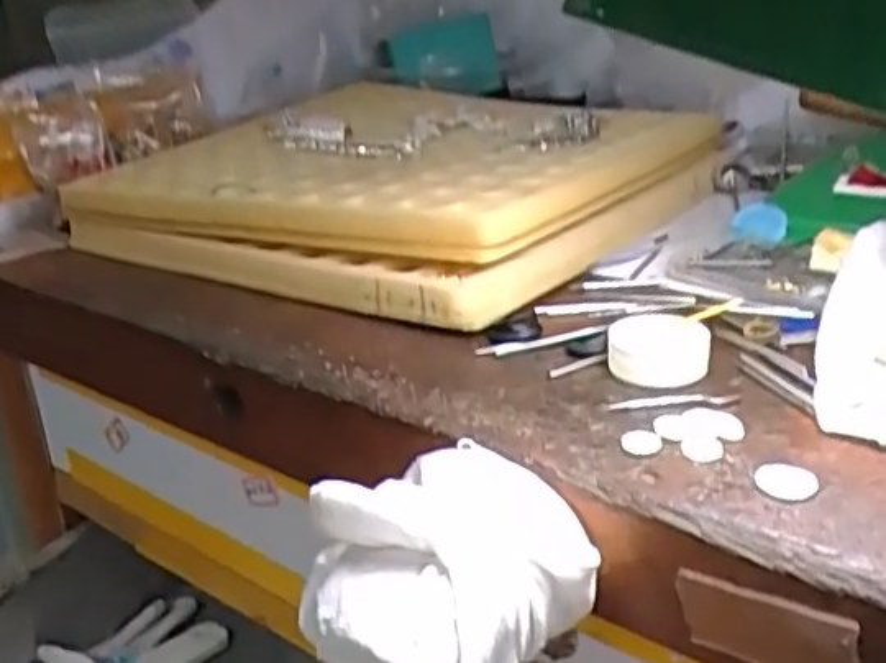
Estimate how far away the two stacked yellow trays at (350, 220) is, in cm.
48.0
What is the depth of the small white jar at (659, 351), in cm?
30.2
